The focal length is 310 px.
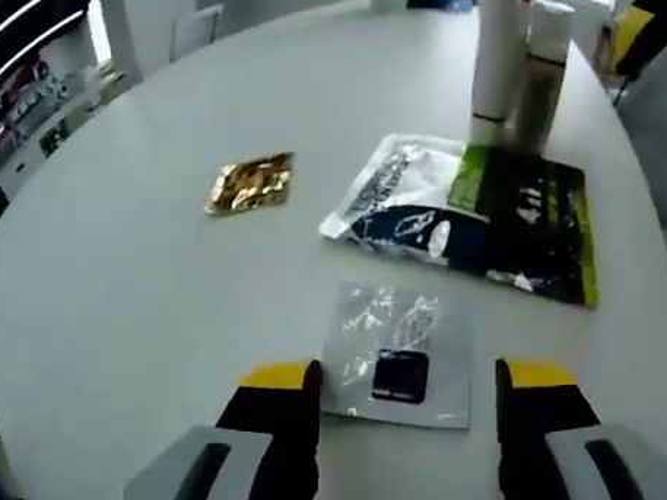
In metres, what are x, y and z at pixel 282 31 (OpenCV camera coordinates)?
(-0.183, -0.620, 0.729)

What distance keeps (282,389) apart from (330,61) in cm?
45.9

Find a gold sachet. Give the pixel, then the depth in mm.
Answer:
(253, 182), 228 mm

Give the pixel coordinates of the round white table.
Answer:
(120, 236)

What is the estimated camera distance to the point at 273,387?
0.295ft

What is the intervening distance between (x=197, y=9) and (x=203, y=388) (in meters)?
3.57

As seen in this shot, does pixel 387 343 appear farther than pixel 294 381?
Yes

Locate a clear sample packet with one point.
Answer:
(397, 353)

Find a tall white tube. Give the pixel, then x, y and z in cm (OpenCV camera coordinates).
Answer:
(498, 18), at (8.9, -13.7, 12.4)

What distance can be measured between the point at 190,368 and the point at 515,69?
10.24 inches

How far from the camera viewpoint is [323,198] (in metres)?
0.20

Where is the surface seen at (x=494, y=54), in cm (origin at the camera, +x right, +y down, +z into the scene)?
(9.4, -12.2, 14.5)

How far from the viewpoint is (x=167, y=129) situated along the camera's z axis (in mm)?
355

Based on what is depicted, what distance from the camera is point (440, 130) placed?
23.6 centimetres

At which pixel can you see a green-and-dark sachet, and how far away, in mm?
(485,220), 161 mm

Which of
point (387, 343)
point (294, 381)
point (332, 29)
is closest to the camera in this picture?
point (294, 381)

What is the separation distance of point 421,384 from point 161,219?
22.1 centimetres

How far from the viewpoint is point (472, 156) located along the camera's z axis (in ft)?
0.65

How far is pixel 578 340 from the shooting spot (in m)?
0.11

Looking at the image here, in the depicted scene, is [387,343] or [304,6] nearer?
[387,343]

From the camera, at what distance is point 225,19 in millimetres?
2325

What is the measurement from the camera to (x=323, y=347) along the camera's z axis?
0.14 meters
